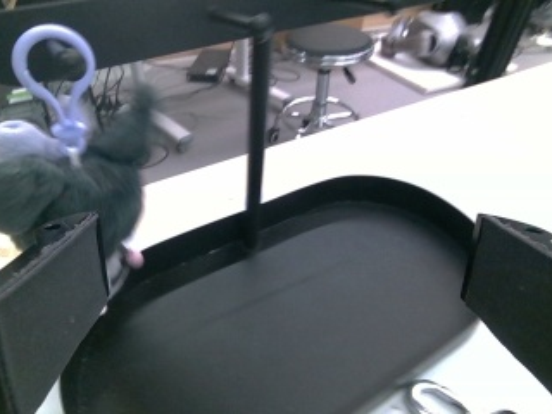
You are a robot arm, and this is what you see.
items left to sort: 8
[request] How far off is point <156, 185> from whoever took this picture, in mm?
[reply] 389 millimetres
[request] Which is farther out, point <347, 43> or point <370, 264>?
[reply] point <347, 43>
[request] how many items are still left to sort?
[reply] there are 8 items left to sort.
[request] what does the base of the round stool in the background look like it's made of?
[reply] shiny chrome metal
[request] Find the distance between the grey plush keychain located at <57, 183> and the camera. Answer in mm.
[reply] 145 millimetres
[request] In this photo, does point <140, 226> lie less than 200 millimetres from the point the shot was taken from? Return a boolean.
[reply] false
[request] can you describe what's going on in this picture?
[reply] a gripper's two dark jaws are over a black tray with rounded ends on a white table, and there's nothing lying in the middle of the tray. a dark fuzzy thing with a light purple clip is on the left, a bit blurry. behind the table there's a stool, some cables and other equipment on a grey floor.
